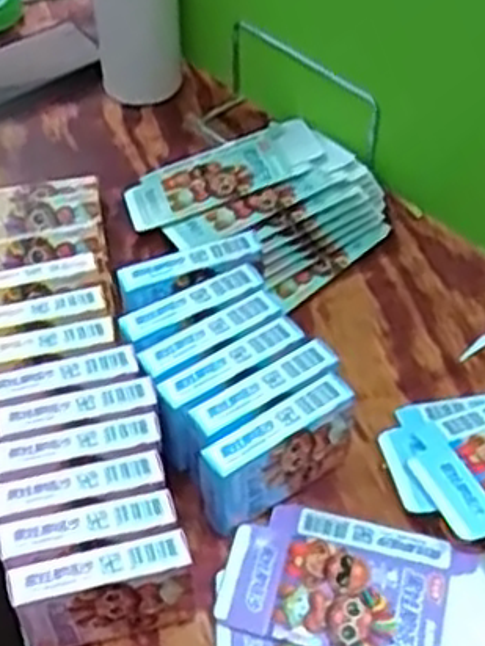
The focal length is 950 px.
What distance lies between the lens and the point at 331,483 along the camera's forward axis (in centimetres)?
57.8

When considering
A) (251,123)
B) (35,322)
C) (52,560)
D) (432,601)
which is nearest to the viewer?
(52,560)

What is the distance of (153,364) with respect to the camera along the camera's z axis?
1.810 ft

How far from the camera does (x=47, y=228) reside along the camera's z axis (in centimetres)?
64.5

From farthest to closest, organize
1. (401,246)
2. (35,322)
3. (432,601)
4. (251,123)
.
(251,123), (401,246), (35,322), (432,601)

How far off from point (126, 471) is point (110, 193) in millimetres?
301

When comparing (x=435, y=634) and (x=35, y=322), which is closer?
(x=435, y=634)

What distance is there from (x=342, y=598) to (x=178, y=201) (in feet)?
1.075

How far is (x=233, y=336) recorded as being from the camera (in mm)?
567

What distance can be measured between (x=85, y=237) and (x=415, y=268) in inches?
9.28

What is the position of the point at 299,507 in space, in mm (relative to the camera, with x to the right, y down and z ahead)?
(33, 109, 561)

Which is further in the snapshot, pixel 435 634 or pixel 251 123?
pixel 251 123

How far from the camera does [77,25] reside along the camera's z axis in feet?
2.889

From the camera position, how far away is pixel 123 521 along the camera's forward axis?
483mm

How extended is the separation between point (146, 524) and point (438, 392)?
0.233 metres

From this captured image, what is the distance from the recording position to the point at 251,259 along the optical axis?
0.608 m

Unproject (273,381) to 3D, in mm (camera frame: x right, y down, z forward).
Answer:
(17, 34, 544)

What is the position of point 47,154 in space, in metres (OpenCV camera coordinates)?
(-0.160, -0.137, 0.783)

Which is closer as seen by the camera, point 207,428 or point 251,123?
point 207,428

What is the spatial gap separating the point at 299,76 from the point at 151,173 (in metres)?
0.185

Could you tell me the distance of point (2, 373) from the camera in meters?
0.548

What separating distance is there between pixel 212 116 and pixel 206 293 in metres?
0.267

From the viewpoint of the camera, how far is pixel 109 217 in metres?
0.728
